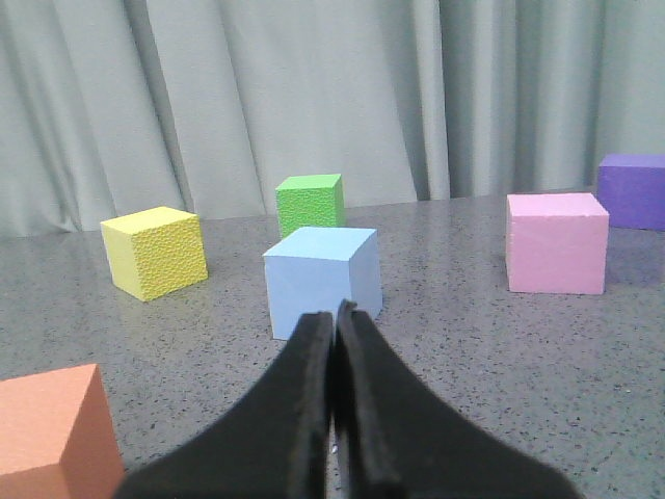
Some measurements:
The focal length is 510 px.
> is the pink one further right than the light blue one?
yes, the pink one is further right.
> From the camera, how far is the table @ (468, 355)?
30.5 cm
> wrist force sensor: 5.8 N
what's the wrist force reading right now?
5.8 N
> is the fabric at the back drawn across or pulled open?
drawn across
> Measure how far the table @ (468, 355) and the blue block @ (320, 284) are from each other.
9.8 cm
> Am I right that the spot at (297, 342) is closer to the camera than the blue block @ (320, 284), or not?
yes
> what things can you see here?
six coloured cubes, a speckled grey surface, a pale curtain and black gripper fingers
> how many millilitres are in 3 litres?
3000 millilitres
